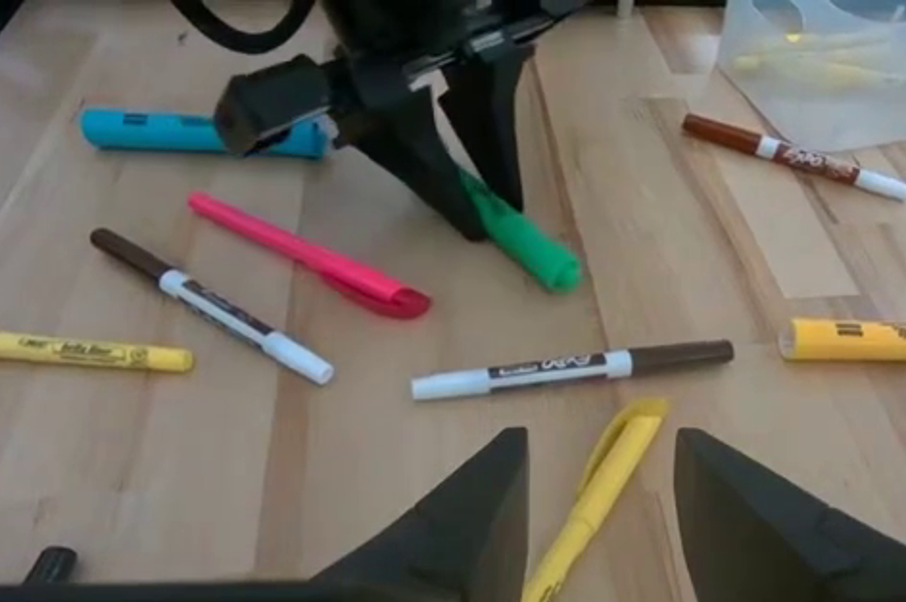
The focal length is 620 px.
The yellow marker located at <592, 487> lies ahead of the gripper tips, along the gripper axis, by 3.8 in.
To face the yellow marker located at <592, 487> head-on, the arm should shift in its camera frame down.
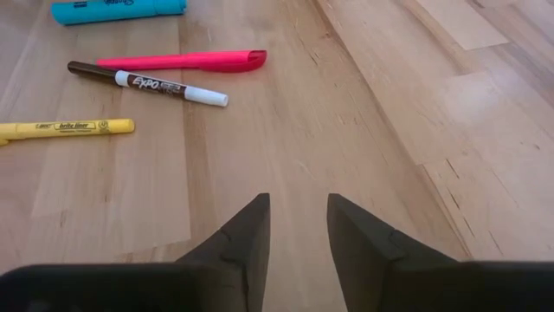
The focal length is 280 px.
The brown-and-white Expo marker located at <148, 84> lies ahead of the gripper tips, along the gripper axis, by 4.5 in.
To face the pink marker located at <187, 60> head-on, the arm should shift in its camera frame up.
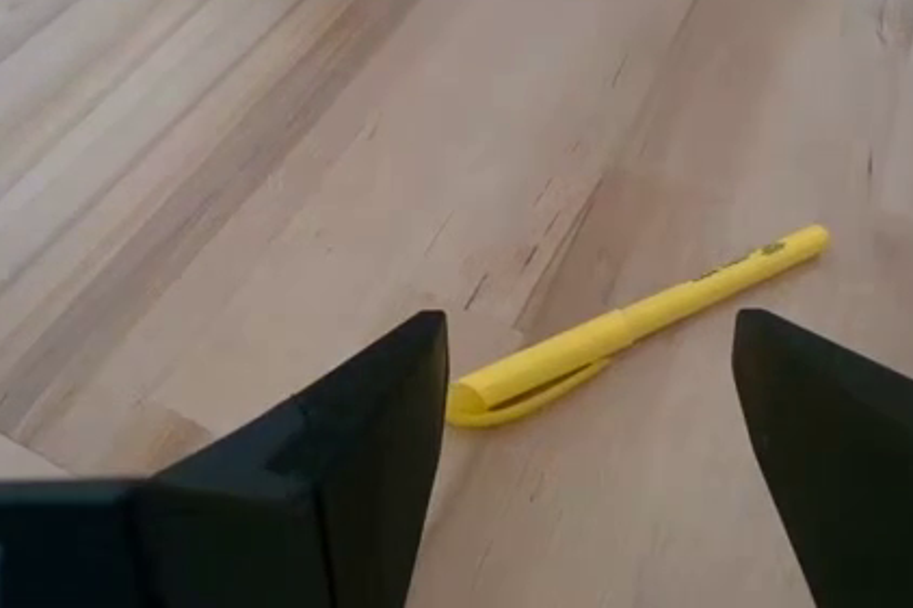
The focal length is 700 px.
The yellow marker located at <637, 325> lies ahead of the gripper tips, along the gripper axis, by 3.7 in.
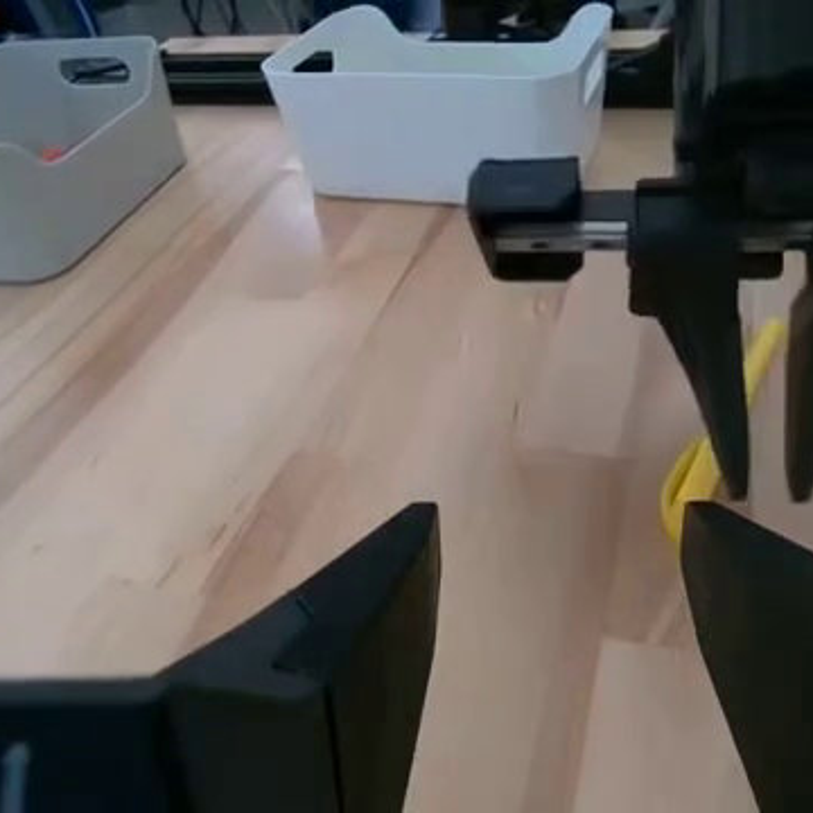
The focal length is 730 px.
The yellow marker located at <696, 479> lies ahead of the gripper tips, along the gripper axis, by 6.0 in.
